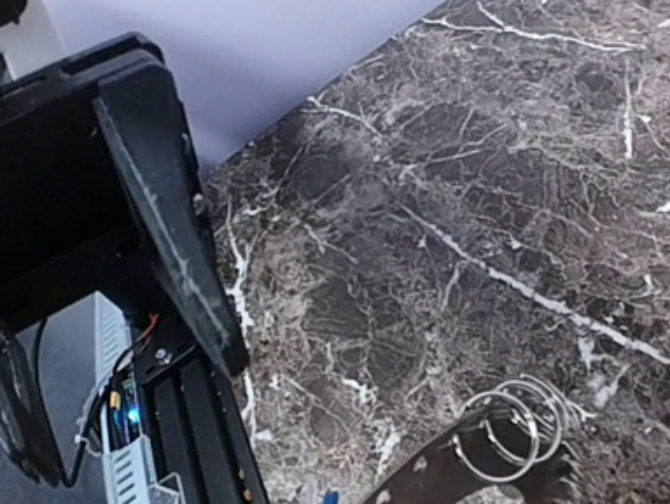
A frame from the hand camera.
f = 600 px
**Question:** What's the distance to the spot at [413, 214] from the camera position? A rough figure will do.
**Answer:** Roughly 18 inches.

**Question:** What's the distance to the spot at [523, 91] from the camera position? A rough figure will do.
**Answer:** Roughly 19 inches.

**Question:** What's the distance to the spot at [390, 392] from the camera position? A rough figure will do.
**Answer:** Roughly 14 inches.

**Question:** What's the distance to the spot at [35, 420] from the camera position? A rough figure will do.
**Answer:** Roughly 4 inches.

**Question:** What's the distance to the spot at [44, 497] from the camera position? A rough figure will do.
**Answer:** Roughly 17 inches.

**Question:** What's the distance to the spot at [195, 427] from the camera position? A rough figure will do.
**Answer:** Roughly 16 inches.

